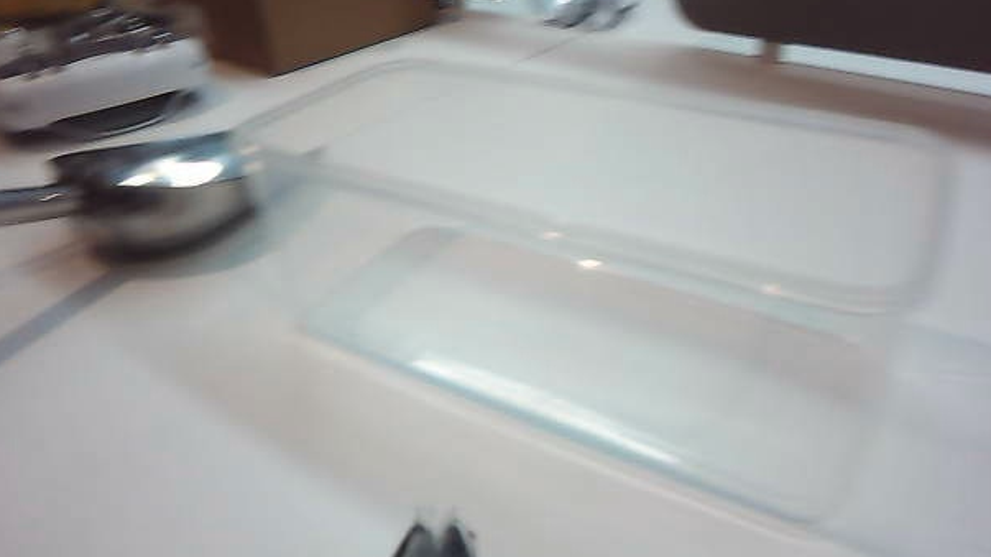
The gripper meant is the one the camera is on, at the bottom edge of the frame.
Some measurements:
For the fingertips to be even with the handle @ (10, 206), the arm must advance 26.4 centimeters.
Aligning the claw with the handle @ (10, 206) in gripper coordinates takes 24.1 centimeters to the left and 9.4 centimeters down.
